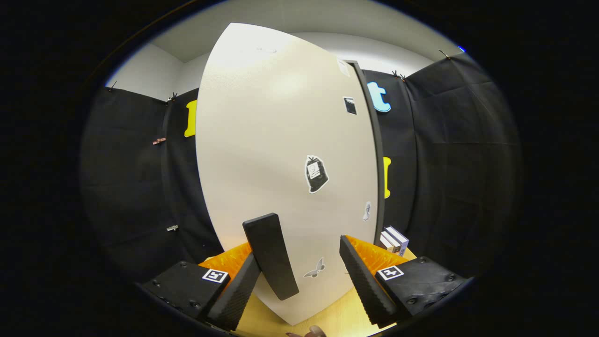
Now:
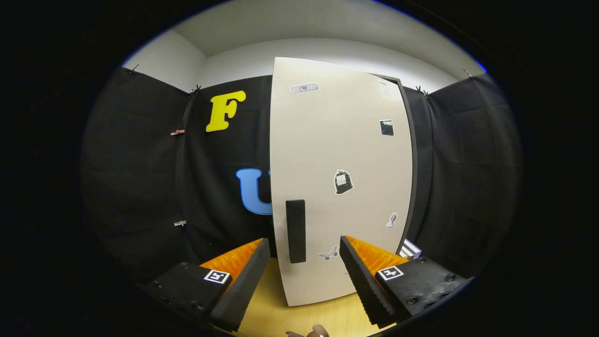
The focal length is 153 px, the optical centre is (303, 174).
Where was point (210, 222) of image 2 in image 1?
[200, 225]
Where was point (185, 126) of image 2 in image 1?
[165, 134]
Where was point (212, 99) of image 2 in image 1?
[188, 105]
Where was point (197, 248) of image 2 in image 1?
[192, 251]
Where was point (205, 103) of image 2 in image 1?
[181, 110]
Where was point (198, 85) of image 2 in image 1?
[174, 93]
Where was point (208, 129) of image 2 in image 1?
[186, 134]
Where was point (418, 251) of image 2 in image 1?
[405, 240]
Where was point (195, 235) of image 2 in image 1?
[188, 238]
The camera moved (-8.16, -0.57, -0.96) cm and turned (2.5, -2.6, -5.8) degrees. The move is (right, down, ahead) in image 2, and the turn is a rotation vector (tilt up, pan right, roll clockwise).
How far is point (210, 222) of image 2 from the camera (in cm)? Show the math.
Same point in image 1: (200, 225)
Lens distortion: too large to triangulate
Estimated depth ≈ 80.4 cm
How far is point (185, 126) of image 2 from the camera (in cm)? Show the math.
Same point in image 1: (165, 134)
Lens distortion: too large to triangulate
Estimated depth ≈ 76.8 cm
